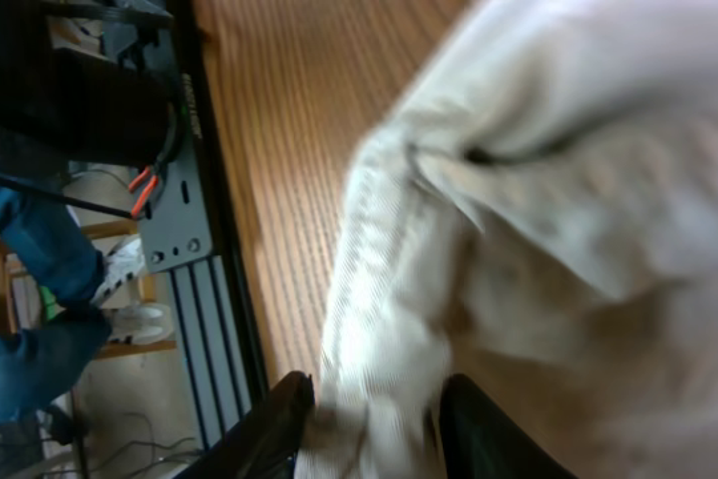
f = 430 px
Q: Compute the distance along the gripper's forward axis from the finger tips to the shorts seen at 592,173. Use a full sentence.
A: Projected onto the approach axis, the distance from the fingertips to the shorts seen at 592,173 comes to 9.9 cm.
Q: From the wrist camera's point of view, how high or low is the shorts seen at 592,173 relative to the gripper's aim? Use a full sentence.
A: In the gripper's frame, the shorts seen at 592,173 sits relative to its pointing line, up or down, at 2.2 cm up.
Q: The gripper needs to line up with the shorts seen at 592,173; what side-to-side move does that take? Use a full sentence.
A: With respect to the gripper tips, the lateral displacement of the shorts seen at 592,173 is 8.8 cm to the right.
